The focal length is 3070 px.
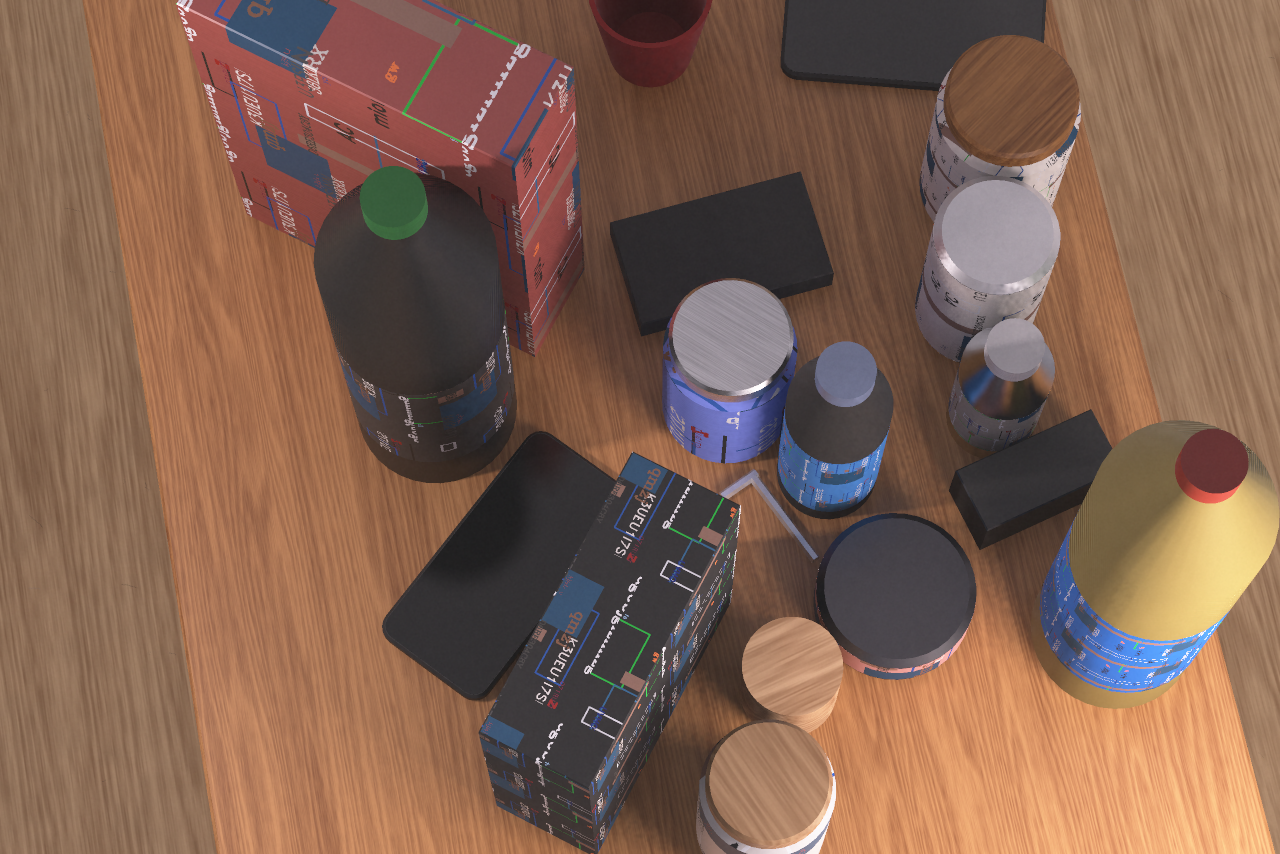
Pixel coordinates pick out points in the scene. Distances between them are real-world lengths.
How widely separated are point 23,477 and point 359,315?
128.2 centimetres

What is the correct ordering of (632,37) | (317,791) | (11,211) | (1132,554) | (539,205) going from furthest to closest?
(11,211)
(632,37)
(317,791)
(539,205)
(1132,554)

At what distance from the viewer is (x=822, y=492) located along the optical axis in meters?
1.621

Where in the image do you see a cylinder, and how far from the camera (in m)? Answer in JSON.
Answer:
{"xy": [791, 673], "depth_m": 1.588}

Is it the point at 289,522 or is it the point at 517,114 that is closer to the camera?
the point at 517,114

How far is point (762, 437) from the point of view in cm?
164.5

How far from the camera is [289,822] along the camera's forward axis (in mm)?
1619

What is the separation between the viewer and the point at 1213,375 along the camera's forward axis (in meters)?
2.687

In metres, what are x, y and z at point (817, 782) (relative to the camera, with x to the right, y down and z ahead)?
(0.087, 0.173, 1.496)

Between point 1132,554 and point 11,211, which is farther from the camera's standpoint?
point 11,211

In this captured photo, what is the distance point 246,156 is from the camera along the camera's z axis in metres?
1.624

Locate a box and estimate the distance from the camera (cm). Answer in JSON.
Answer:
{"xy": [612, 654], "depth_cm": 145.1}

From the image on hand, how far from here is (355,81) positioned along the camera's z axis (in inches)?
57.00

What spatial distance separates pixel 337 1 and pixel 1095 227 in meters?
0.485

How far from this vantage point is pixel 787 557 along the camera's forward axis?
166.2 centimetres

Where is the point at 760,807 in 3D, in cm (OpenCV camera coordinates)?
(5.9, 18.5, 149.2)

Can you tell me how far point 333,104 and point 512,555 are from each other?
0.970 ft

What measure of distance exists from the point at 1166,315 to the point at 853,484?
1155mm

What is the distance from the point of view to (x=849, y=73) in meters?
1.739
